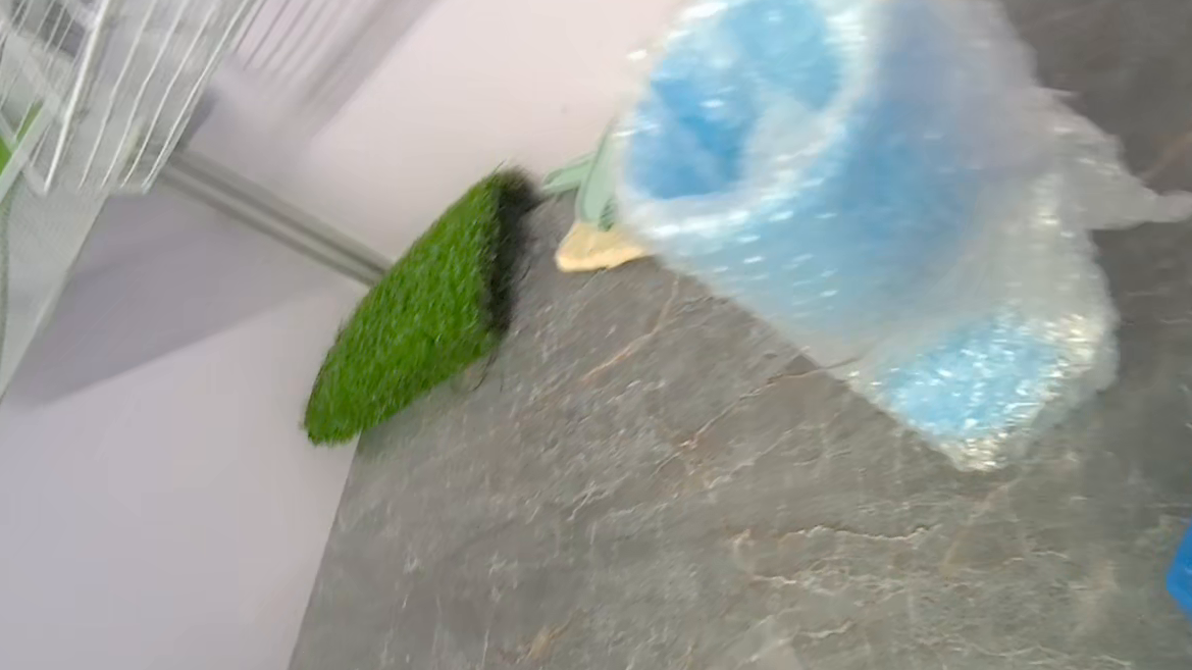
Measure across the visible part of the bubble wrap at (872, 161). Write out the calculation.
Real size ≈ 16.9 cm
Endpoints: (676, 20), (1113, 335)
Size in the image = √((1113 - 676)² + (335 - 20)²) = 539 px
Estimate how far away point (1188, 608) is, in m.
0.19
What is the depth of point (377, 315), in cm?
72.6
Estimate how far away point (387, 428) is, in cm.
71.2
